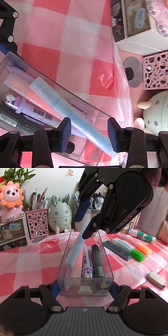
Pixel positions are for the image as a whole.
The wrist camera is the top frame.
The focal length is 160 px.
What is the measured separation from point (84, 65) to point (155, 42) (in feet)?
0.404

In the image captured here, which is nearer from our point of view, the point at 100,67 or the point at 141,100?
the point at 100,67

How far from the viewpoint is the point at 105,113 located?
0.256 metres

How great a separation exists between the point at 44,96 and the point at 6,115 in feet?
0.169

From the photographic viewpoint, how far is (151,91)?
321 mm

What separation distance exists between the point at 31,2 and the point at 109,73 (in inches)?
6.51

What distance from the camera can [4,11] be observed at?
0.145 m

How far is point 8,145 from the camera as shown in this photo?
76 mm

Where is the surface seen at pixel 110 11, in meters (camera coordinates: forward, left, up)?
(0.241, -0.043, 0.120)

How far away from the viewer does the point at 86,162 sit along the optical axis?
0.774ft

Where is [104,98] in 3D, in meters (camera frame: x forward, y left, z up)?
(0.261, -0.033, -0.023)

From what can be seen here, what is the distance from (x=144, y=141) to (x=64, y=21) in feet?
0.665

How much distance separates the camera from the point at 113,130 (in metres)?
0.118

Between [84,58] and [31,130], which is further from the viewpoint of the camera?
[84,58]

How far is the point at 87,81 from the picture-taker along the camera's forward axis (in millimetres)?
248

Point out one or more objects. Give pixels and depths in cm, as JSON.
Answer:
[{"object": "blue highlighter", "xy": [67, 109], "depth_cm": 18.3}]

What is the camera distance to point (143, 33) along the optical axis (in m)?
0.206

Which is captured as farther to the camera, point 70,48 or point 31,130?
point 70,48
